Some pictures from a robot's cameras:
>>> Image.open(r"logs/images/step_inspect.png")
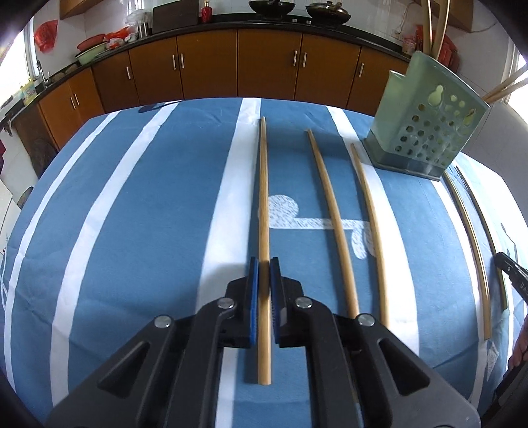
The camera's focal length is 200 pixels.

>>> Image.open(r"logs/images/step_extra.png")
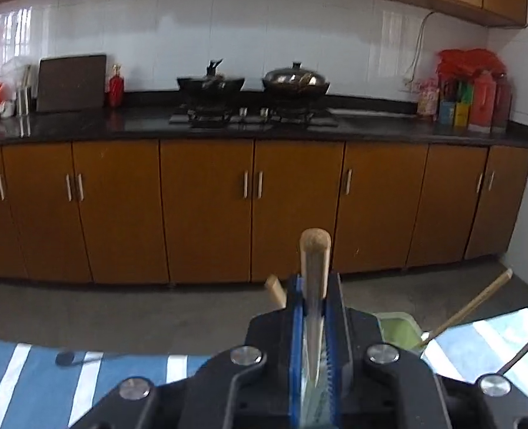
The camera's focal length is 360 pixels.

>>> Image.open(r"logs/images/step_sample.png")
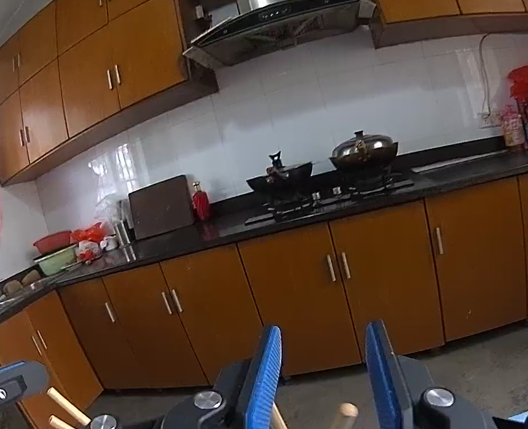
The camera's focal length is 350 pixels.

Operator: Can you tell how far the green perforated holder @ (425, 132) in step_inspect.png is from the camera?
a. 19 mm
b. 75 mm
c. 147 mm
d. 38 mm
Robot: c. 147 mm
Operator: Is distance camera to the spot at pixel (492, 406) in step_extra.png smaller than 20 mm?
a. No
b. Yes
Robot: a. No
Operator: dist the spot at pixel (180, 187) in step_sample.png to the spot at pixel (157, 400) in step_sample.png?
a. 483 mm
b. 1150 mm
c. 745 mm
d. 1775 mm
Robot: b. 1150 mm
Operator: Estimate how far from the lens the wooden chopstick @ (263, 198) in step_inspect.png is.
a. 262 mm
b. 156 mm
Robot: b. 156 mm
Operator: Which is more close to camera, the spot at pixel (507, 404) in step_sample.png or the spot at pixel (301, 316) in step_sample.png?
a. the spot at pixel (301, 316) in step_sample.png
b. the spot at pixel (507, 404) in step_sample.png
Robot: b. the spot at pixel (507, 404) in step_sample.png
